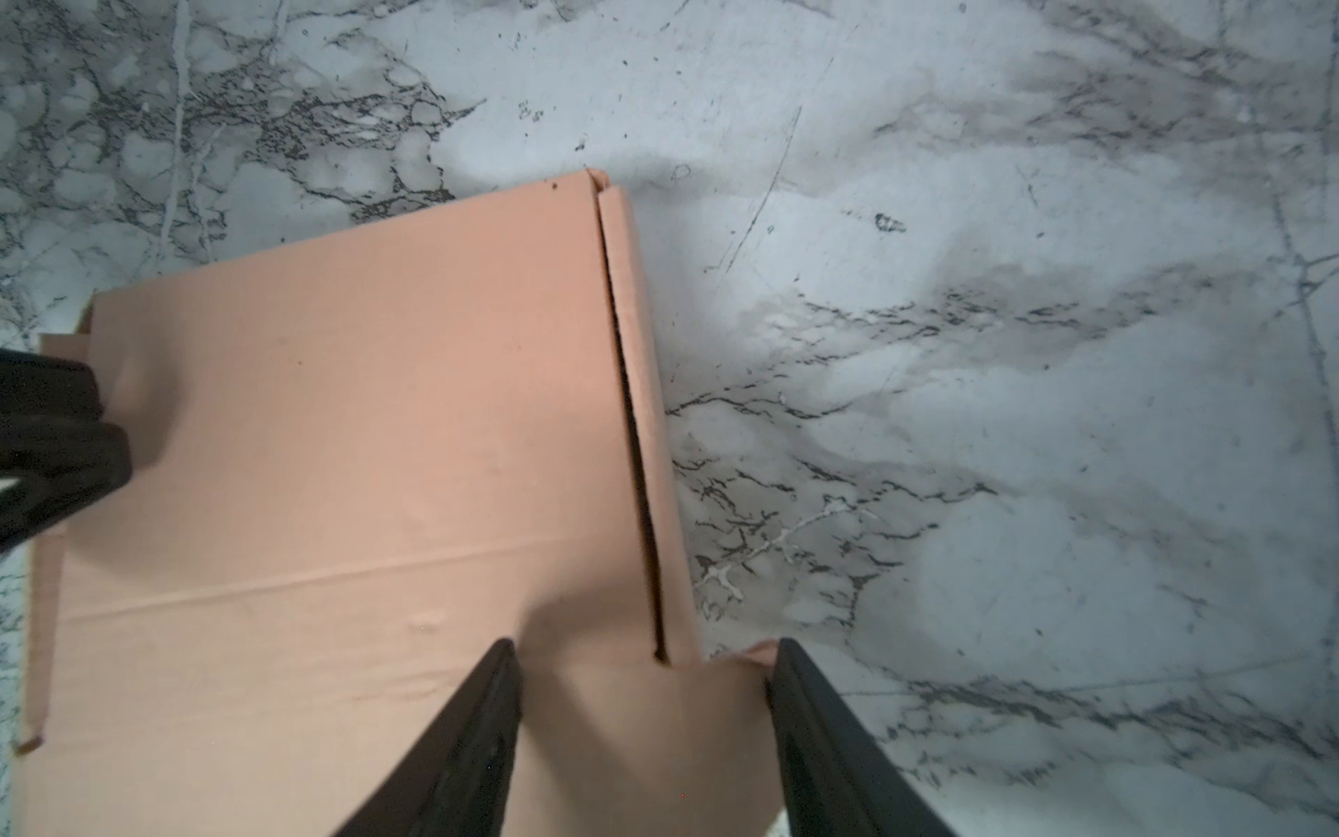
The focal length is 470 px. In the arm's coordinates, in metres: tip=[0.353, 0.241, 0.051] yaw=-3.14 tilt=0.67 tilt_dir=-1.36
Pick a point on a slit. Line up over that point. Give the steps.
Slit: pixel (634, 435)
Spot straight below the gripper: (644, 669)
Offset right in the image ≈ -0.002 m
Offset up in the image ≈ 0.045 m
Image right, in the arm's axes = (cos(yaw), sin(yaw)) = (cos(-3.14), sin(-3.14)) = (-1.000, -0.002)
Image up, in the arm's axes = (-sin(yaw), cos(yaw)) = (0.002, -1.000)
Move = offset right · image right + offset up · image up = -0.002 · (-1.000, -0.002) + 0.045 · (0.002, -1.000) = (0.002, -0.045) m
Target = tip + move = (0.353, 0.241) + (0.002, -0.045) = (0.355, 0.196) m
Length of the move = √(0.002² + (-0.045)²) = 0.045 m
Lined up before moving (within 0.02 m)? 0.045 ≥ 0.02, so no
